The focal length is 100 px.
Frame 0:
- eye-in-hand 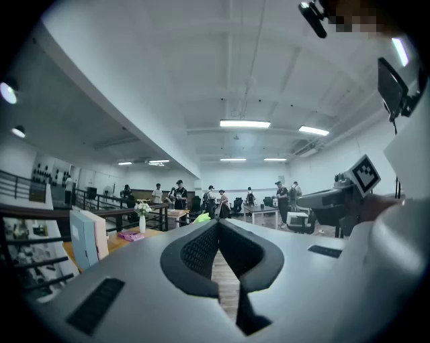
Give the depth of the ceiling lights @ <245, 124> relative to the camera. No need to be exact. approximately 2.2m
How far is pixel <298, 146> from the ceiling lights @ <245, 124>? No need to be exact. approximately 4.2m
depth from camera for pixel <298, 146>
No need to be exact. approximately 4.3m
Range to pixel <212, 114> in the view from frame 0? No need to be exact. approximately 2.8m
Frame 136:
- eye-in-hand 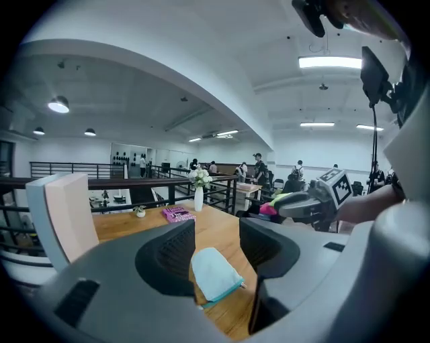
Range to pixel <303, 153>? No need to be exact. approximately 3.4m
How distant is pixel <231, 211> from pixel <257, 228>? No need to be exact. approximately 2.1m
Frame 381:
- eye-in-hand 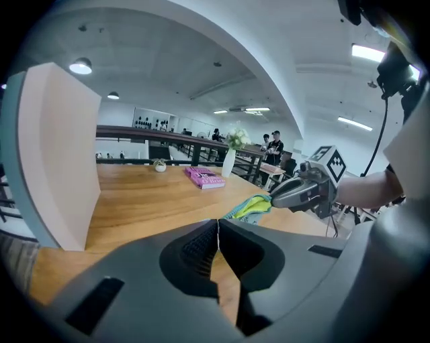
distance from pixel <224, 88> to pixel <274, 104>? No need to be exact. approximately 2.1m
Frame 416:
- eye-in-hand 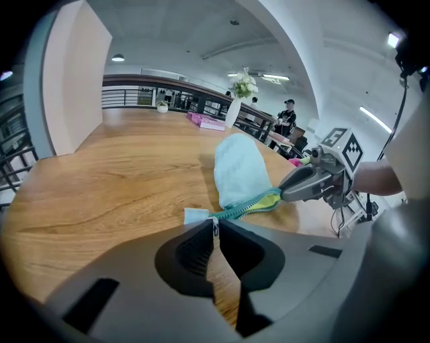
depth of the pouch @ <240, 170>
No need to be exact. approximately 0.2m
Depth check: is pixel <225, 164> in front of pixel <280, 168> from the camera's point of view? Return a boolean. true
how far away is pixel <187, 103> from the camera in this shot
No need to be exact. approximately 3.9m
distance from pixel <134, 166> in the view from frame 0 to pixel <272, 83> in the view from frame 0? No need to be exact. approximately 7.4m
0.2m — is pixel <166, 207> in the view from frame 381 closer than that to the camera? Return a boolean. false
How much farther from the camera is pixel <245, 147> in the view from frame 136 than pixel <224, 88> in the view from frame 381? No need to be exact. 1.7m
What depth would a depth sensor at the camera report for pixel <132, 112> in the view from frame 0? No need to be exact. approximately 1.0m
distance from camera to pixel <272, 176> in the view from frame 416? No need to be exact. approximately 0.3m
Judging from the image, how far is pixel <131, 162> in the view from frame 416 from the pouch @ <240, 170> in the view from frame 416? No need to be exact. approximately 0.2m
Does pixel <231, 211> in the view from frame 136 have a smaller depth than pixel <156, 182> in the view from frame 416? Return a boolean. false
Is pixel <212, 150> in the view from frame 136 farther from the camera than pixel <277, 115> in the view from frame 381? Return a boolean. true
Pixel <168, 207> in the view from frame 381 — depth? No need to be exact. approximately 0.3m
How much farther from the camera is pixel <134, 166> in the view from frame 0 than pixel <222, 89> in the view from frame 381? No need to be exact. 1.7m
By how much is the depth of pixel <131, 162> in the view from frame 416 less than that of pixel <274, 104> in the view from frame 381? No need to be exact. 3.2m
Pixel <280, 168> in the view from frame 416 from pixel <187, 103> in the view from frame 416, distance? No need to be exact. approximately 4.8m
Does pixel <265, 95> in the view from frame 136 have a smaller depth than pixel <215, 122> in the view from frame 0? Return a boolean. true
